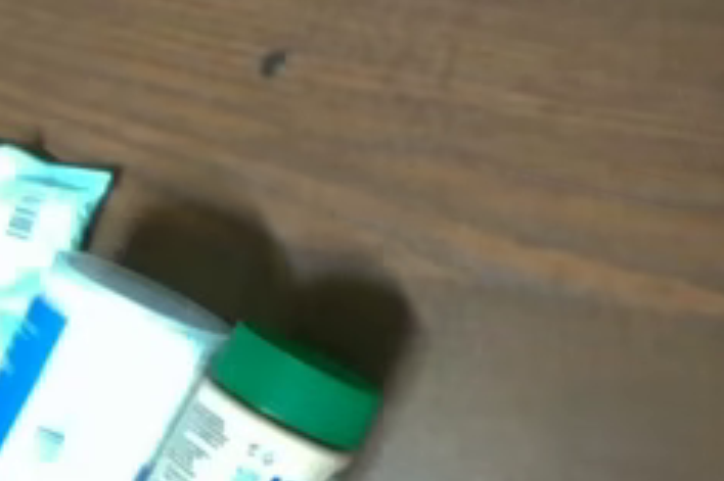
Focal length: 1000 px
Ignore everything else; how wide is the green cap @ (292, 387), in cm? 2.8 centimeters
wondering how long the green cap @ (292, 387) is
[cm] 6.4 centimeters
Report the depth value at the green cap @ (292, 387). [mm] 371 millimeters
